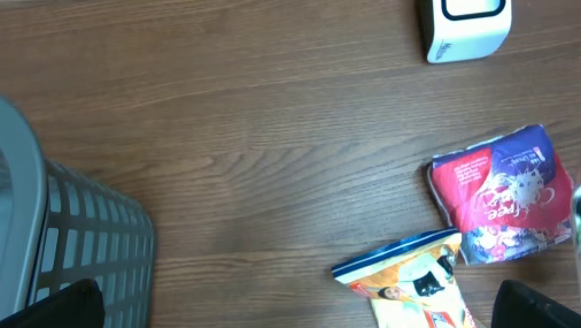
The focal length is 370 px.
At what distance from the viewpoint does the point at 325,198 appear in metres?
0.47

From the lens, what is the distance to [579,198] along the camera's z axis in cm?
29.9

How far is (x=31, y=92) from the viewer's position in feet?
1.72

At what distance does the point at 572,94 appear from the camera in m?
0.47

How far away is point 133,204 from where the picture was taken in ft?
1.30

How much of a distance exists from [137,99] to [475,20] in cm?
43.8

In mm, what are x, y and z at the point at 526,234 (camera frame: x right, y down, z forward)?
(244, 73, 381)

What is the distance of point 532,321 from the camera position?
7.3 cm

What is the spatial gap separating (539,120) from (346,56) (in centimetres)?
25.7

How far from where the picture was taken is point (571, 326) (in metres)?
0.07

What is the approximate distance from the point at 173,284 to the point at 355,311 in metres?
0.22

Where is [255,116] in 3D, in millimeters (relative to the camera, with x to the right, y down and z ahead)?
(-46, -62, 493)

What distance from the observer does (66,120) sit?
51.1 cm

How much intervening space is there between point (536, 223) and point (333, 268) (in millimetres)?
220

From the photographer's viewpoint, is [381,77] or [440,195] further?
[381,77]

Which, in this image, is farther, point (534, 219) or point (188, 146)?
point (188, 146)

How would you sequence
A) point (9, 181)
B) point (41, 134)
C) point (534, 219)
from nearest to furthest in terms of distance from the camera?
point (534, 219)
point (9, 181)
point (41, 134)

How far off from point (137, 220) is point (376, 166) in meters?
0.28

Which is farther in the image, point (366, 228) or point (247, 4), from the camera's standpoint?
point (247, 4)

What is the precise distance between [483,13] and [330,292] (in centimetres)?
37.2

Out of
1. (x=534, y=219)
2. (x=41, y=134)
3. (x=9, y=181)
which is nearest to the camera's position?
(x=534, y=219)

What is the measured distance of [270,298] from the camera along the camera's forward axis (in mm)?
446

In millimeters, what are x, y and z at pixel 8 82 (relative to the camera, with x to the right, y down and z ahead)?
(-402, -116, 529)
